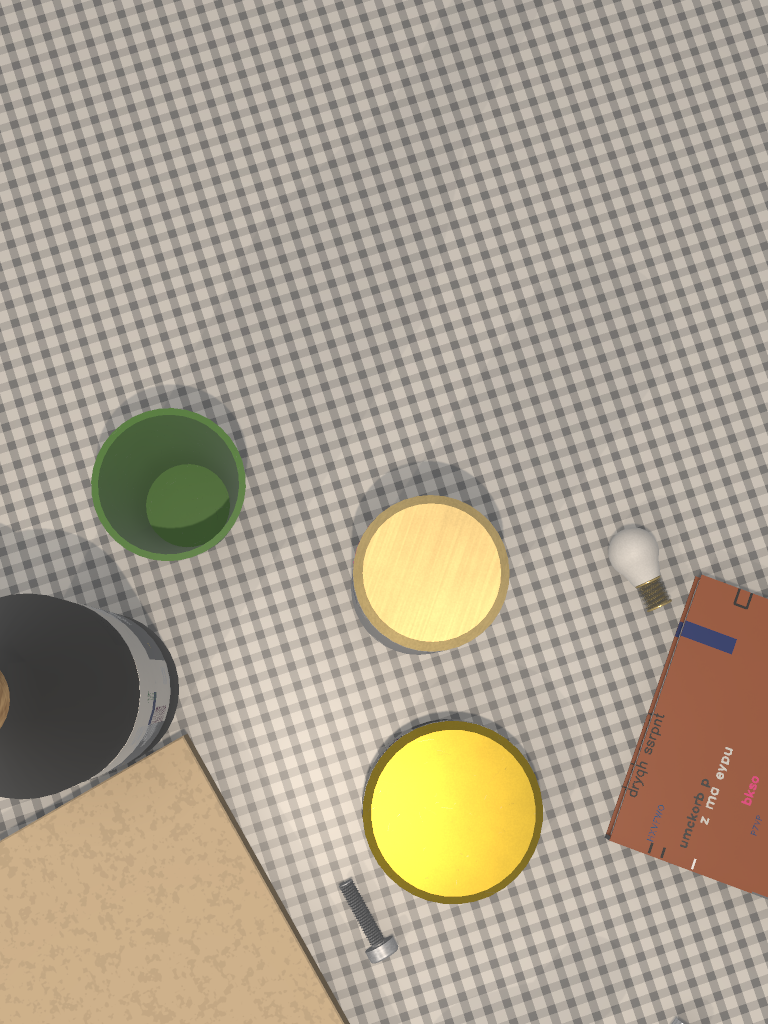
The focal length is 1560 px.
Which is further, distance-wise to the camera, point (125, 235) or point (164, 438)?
point (125, 235)

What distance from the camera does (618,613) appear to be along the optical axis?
2.540 ft

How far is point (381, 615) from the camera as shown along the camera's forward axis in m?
0.649

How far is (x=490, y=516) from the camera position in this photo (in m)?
0.777

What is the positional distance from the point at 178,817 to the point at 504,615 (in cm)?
18.6

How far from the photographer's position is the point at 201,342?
78.2 centimetres

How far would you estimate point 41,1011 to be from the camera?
28.48 inches

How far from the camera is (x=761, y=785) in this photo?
75.3 cm

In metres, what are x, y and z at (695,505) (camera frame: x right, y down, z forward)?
(0.156, -0.003, 0.781)

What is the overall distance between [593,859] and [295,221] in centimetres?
35.1

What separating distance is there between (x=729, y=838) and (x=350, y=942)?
0.622 ft

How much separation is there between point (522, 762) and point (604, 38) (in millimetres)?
373

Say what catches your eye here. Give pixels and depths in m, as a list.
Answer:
- bolt [368,925]: 0.745 m
- cup [168,484]: 0.770 m

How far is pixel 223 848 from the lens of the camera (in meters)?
0.733

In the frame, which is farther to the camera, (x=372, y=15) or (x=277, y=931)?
(x=372, y=15)

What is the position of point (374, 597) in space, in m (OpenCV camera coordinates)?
(-0.004, 0.036, 0.650)

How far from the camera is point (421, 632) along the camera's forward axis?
0.649 metres

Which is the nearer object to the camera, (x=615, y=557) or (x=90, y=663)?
(x=90, y=663)
